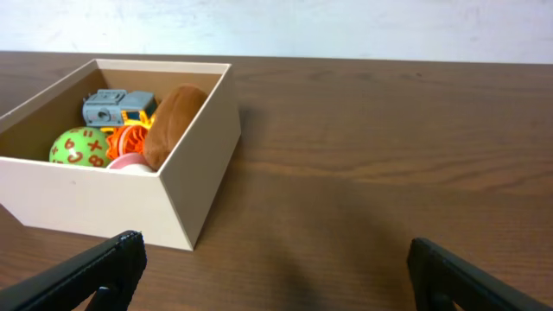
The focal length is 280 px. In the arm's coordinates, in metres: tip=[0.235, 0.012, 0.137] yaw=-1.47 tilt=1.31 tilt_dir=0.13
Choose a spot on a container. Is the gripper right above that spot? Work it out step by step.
Container: at (103, 203)
Going straight down, the gripper lands: below the picture
Error right in the picture ≈ -0.153 m
Error up in the picture ≈ 0.102 m
Picture right, in the arm's axes = (cos(yaw), sin(yaw)) = (cos(-1.47), sin(-1.47)) = (0.101, -0.995)
Picture up, in the arm's axes = (-sin(yaw), cos(yaw)) = (0.995, 0.101)
Move = error right * picture right + error up * picture up = -0.153 * (0.101, -0.995) + 0.102 * (0.995, 0.101) = (0.086, 0.163) m
New position = tip + move = (0.235, 0.012) + (0.086, 0.163) = (0.321, 0.175) m
Length of the move = sqrt(0.086^2 + 0.163^2) = 0.184 m
Lined up (within 0.02 m)? 0.184 >= 0.02, so no
